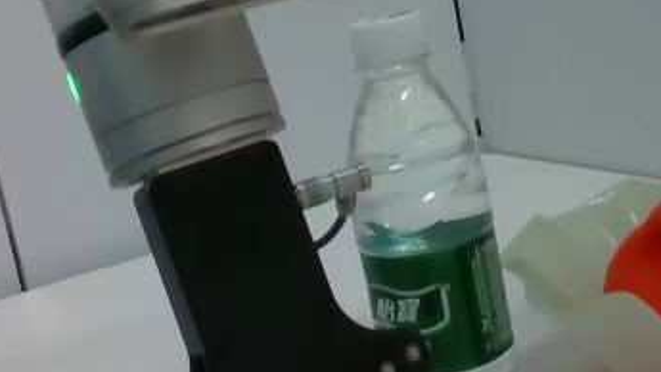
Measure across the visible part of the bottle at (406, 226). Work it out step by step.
Physical span ~ 5.9 cm
Endpoints: (355, 236), (490, 212)
Apparent span = sqrt((490 - 355)**2 + (236 - 212)**2) = 137 px
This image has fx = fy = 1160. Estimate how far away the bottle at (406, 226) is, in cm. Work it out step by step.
Distance from the camera = focal length * physical span / apparent span = 1160 * 5.9 / 137 = 50.0 cm
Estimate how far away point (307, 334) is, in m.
0.32
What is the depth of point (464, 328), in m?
0.48
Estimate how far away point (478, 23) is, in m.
1.02
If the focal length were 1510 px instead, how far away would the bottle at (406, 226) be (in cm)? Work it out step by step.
Distance from the camera = focal length * physical span / apparent span = 1510 * 5.9 / 137 = 65.0 cm
